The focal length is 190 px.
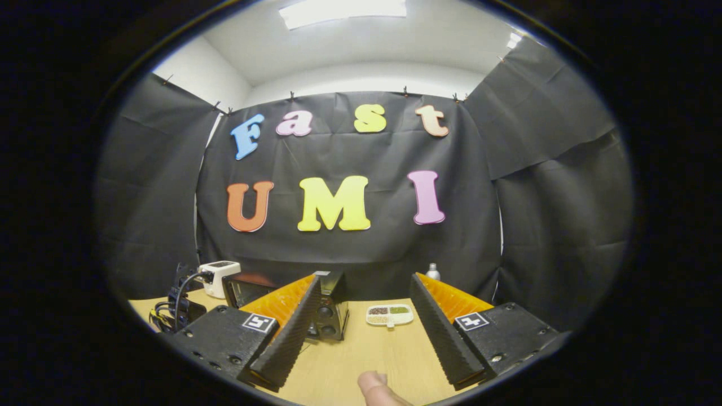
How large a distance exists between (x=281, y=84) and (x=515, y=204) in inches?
91.47

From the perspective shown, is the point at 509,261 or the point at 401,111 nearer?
the point at 509,261

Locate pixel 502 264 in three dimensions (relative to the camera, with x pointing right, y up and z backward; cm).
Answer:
(76.4, -35.4, -72.1)

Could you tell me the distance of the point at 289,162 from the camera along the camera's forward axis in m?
0.867

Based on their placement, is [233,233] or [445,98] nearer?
[233,233]

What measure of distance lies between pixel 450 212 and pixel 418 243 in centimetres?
24.4

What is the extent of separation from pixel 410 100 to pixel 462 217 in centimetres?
89.3

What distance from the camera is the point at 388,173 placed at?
86.9 cm

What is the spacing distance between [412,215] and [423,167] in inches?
11.43

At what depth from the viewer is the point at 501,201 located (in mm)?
757

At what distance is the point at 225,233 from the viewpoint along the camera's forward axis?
2.358 feet

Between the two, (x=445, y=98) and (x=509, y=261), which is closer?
(x=509, y=261)

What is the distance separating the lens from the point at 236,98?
3.972 ft

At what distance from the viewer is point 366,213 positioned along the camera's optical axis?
0.842 meters

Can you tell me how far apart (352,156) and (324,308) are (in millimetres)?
777

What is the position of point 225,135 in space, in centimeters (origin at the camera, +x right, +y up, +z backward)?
(-83.6, 49.8, -77.5)

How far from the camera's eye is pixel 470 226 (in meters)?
0.812

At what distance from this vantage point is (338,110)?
942mm

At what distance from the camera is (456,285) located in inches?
30.10

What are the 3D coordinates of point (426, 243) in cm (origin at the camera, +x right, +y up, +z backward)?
(30.4, -20.0, -81.4)

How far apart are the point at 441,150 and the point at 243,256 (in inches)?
47.71
